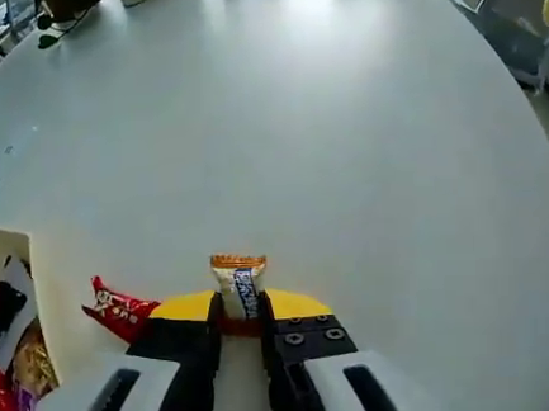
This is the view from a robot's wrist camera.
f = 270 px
The range from the camera to the point at column 219, row 206 is 15.4 cm.
The depth of the point at column 275, row 89 is 19.8 cm.
Between the point at column 346, row 1 and the point at column 372, row 310, the one closer to the camera is the point at column 372, row 310.
The point at column 249, row 300 sits 11.3 cm from the camera.
